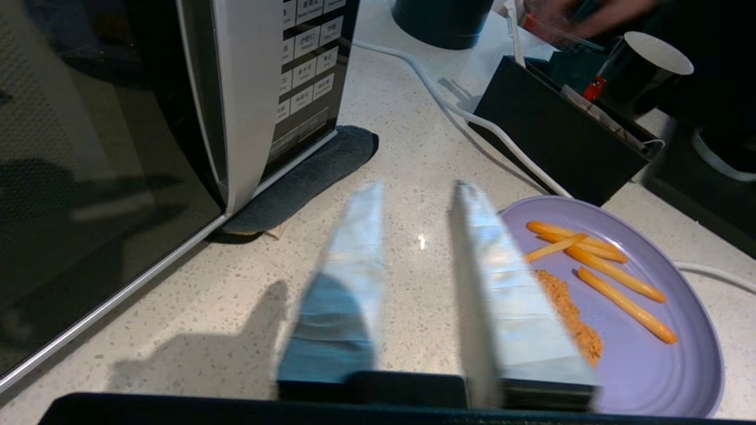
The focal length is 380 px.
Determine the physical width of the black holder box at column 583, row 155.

Close to 72 mm.

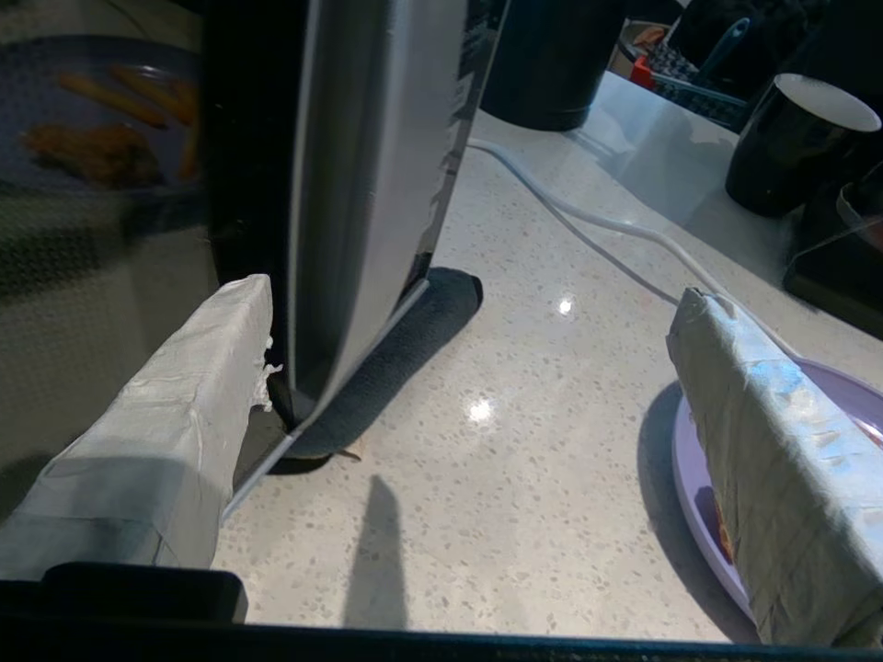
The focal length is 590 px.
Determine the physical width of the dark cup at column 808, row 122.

Close to 81 mm.

